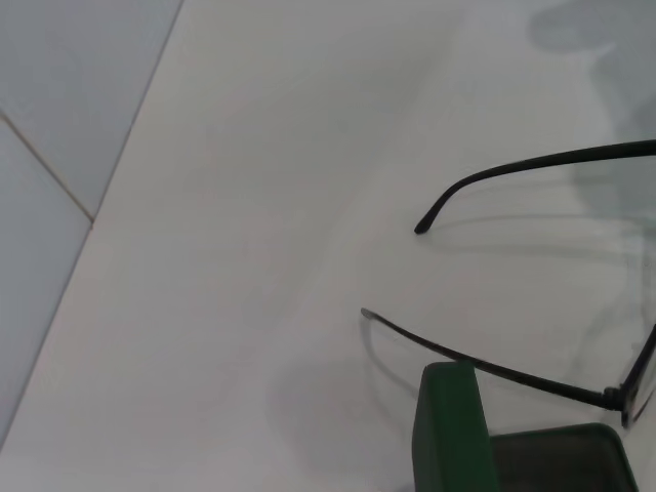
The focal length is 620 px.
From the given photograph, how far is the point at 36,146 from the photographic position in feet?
1.33

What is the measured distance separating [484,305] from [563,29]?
0.23m

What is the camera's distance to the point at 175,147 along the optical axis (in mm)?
508

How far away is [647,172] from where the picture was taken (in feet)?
1.23

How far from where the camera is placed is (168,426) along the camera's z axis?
36.7 centimetres

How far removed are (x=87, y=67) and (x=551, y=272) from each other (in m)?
0.35

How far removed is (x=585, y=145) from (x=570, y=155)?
1.2 centimetres

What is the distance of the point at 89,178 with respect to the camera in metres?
0.46

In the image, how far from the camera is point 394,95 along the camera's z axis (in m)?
0.47

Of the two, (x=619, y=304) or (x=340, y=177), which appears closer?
(x=619, y=304)

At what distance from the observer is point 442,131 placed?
1.441ft

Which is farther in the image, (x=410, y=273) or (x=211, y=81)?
(x=211, y=81)

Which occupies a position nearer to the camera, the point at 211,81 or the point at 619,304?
the point at 619,304

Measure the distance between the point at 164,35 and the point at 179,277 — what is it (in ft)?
0.80

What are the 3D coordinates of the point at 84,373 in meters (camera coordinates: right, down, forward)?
(-0.151, 0.080, 0.403)

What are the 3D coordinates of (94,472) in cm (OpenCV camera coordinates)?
(-13.0, 12.9, 36.2)

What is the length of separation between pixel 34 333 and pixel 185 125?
0.681ft

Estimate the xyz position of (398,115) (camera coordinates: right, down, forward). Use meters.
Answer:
(0.057, -0.098, 0.461)

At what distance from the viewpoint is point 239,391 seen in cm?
36.7

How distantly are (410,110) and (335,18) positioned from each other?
14.0cm

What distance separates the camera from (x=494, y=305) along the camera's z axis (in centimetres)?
35.2
